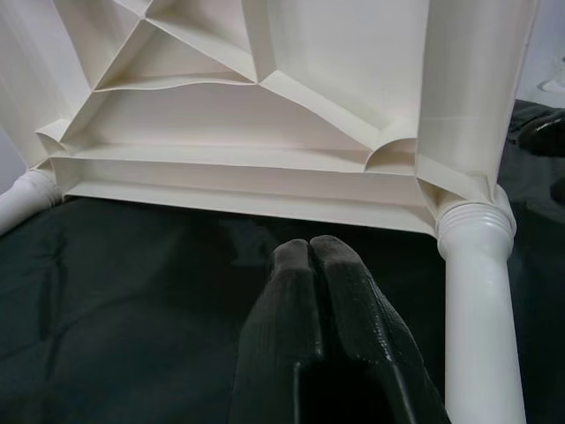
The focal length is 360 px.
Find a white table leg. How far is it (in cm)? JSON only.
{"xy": [475, 233], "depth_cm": 22.9}
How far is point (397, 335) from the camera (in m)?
0.062
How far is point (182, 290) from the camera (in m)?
0.294
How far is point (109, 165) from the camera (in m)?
0.372
